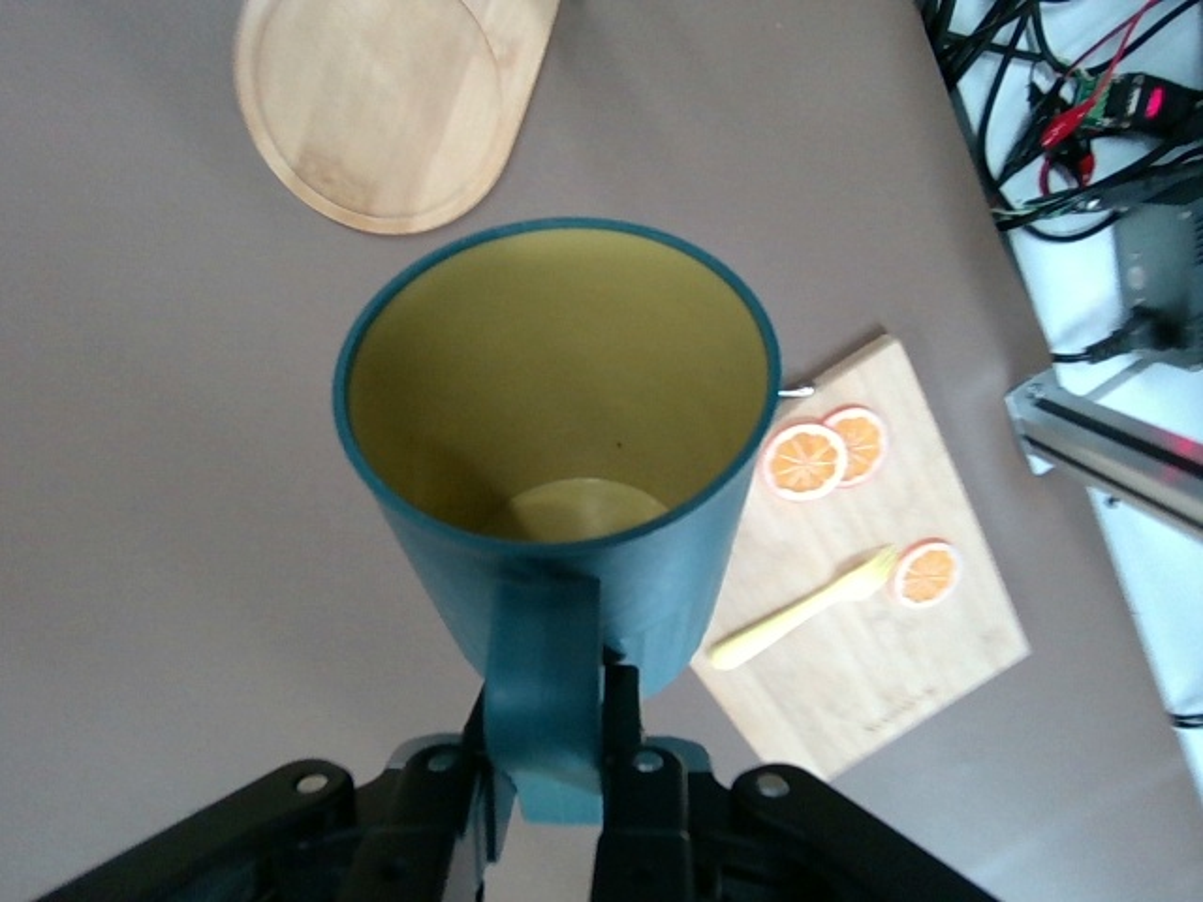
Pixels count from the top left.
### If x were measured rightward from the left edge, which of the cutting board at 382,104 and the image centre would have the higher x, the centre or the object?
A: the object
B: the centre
B

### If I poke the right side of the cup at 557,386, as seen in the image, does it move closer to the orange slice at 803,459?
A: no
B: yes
A

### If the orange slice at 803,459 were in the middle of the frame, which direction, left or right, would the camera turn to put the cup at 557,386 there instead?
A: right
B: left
B

